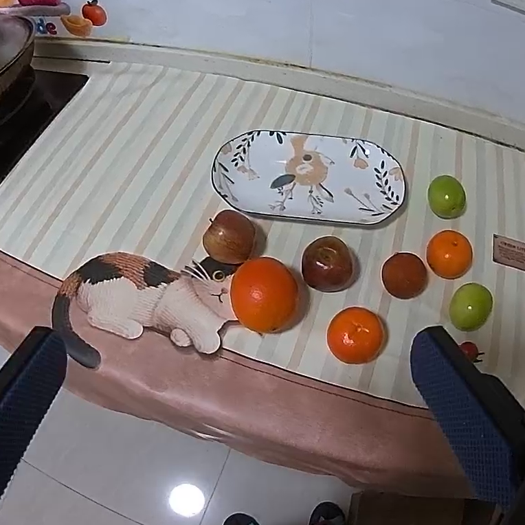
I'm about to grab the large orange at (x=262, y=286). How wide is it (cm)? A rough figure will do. 8 centimetres
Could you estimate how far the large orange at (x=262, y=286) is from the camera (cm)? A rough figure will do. 45 centimetres
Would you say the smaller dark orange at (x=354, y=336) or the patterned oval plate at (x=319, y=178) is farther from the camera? the patterned oval plate
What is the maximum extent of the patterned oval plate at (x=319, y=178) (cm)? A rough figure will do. 28 centimetres
